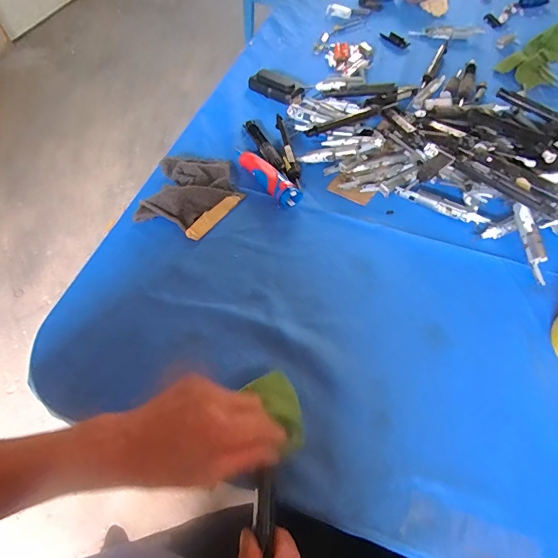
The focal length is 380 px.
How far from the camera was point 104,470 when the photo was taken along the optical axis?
0.956 ft

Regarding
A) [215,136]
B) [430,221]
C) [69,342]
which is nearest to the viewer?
[69,342]

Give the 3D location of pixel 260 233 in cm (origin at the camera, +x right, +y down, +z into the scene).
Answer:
(-2.6, -6.4, 53.3)

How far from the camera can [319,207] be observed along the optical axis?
563 millimetres

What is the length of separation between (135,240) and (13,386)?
0.874 metres

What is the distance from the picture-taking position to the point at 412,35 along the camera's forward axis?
0.813 m

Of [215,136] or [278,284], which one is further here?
[215,136]

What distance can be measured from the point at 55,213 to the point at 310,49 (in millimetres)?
1157

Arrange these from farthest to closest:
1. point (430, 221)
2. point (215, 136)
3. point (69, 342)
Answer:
1. point (215, 136)
2. point (430, 221)
3. point (69, 342)

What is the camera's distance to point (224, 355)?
43.9 centimetres

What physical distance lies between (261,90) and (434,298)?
50.3 cm

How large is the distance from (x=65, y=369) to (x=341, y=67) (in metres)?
0.714

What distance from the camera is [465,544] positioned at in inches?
13.20

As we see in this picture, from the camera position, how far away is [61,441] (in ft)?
1.001

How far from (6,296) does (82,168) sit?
598mm

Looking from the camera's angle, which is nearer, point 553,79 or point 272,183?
point 272,183

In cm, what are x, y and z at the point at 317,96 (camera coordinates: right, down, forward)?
(7.0, -33.3, 69.5)

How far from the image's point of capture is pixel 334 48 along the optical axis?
2.568 ft

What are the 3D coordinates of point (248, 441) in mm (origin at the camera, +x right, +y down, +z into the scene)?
(-25, 132, 311)

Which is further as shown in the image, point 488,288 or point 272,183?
point 272,183

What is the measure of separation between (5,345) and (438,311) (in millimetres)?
1261

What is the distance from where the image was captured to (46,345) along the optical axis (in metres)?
0.462

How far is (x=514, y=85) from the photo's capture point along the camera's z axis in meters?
0.700
